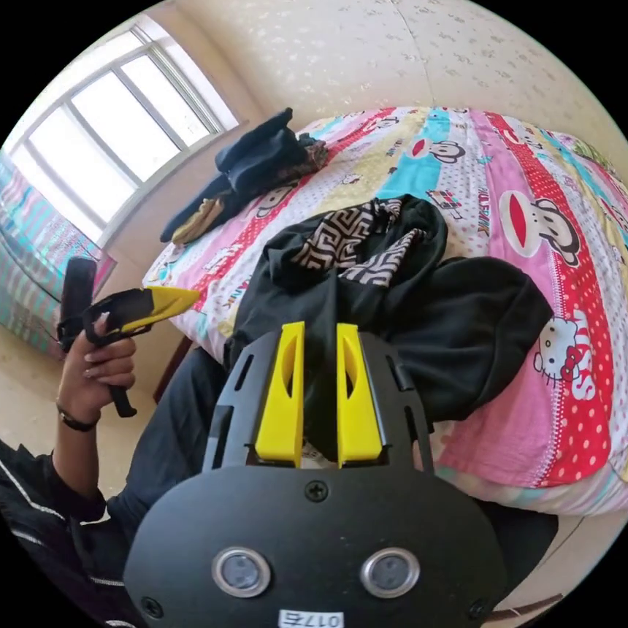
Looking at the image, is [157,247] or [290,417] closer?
[290,417]

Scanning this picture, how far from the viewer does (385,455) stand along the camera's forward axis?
0.05m

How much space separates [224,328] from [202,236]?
491 millimetres

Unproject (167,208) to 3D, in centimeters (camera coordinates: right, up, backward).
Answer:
(-91.7, 68.8, -101.2)

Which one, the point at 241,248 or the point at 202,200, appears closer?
the point at 241,248

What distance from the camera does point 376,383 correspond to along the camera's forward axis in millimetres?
78

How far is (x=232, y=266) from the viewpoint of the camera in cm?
40.8

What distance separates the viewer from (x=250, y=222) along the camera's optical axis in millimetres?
518

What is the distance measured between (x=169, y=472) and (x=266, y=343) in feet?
1.04

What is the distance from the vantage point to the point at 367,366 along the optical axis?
0.09 m

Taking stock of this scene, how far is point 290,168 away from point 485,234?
530 mm

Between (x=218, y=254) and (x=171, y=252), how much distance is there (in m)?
0.40

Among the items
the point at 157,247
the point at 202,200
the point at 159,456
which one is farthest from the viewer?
the point at 157,247

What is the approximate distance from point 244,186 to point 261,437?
2.136 feet

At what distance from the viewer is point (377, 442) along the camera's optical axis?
5.7 cm

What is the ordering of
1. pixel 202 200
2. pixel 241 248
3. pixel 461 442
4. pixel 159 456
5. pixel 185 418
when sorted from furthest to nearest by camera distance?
1. pixel 202 200
2. pixel 241 248
3. pixel 185 418
4. pixel 159 456
5. pixel 461 442

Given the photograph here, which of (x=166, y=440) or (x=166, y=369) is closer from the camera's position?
(x=166, y=440)

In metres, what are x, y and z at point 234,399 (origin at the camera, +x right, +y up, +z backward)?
(-0.031, -0.033, -0.072)

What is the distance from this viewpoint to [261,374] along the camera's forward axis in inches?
3.25

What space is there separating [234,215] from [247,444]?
0.71m

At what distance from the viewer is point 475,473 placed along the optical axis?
0.11 meters

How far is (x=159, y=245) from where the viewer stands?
1.04m

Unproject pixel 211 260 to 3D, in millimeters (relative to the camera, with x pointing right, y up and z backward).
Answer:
(-263, 142, -483)
